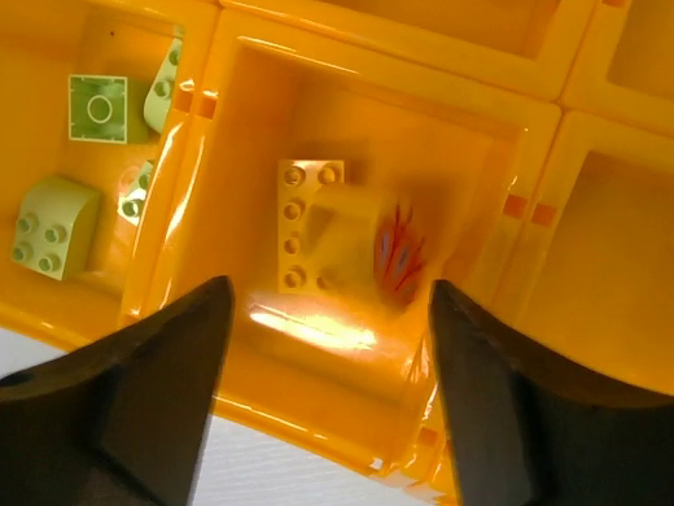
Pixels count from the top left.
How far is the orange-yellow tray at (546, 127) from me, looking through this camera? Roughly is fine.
6in from the camera.
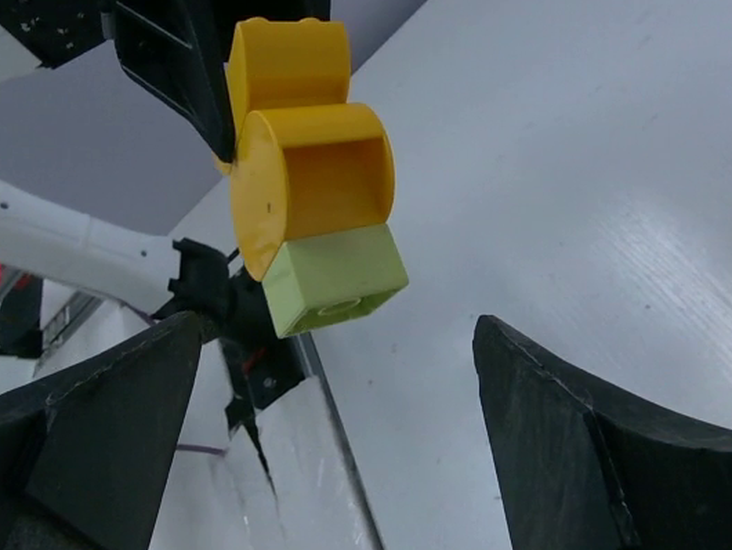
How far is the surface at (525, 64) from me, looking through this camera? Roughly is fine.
22in from the camera.
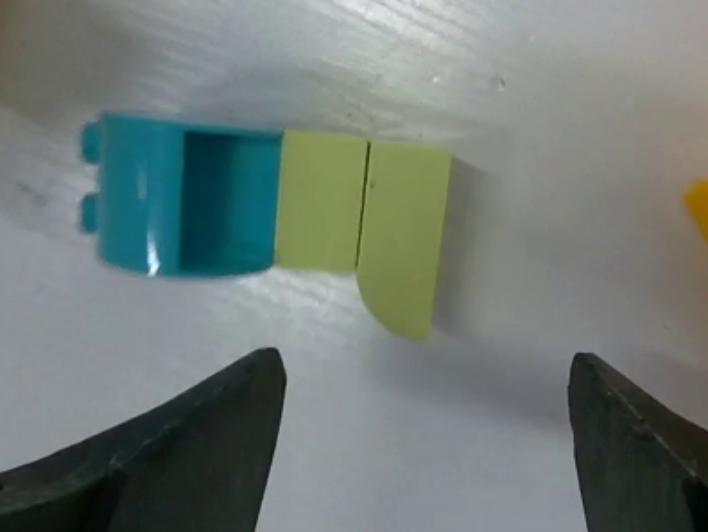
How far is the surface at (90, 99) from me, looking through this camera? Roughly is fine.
8in from the camera.
